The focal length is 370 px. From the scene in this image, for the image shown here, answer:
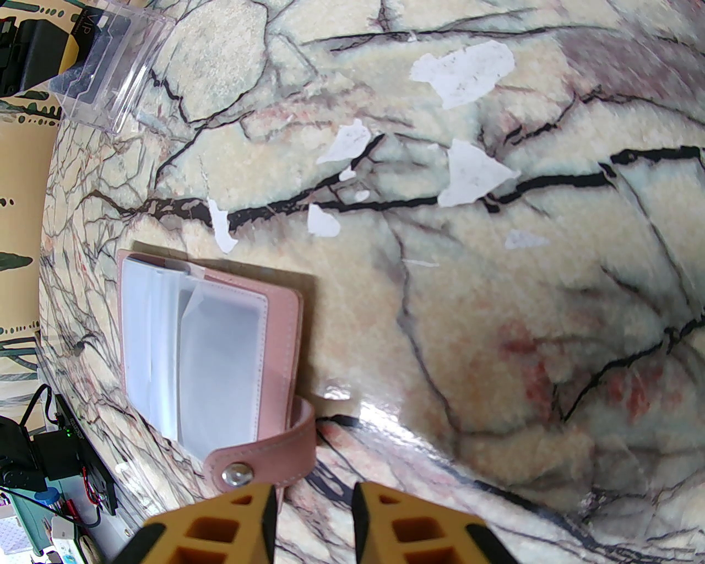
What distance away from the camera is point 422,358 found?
0.11m

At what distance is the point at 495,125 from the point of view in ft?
0.30

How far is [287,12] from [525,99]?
120mm

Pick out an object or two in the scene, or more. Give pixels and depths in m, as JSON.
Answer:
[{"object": "card holder", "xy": [280, 341], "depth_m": 0.131}, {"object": "table", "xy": [551, 330], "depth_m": 0.086}]

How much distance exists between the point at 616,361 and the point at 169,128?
0.24m

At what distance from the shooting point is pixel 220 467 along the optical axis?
106 millimetres

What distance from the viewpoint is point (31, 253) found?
0.50m

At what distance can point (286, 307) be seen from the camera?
13.0cm

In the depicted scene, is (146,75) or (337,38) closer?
(337,38)

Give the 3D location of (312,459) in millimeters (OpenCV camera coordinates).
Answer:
(-2, 64, 126)

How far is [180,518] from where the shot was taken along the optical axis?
0.06 m

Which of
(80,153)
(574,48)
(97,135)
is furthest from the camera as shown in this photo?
(80,153)

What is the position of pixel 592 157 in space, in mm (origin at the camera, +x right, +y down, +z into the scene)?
(77, -36, 76)

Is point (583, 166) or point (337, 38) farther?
point (337, 38)

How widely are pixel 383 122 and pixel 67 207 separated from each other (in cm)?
38.6

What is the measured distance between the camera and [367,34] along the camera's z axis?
116 mm

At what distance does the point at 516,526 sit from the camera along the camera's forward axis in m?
0.09

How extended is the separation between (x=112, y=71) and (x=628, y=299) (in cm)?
33.2
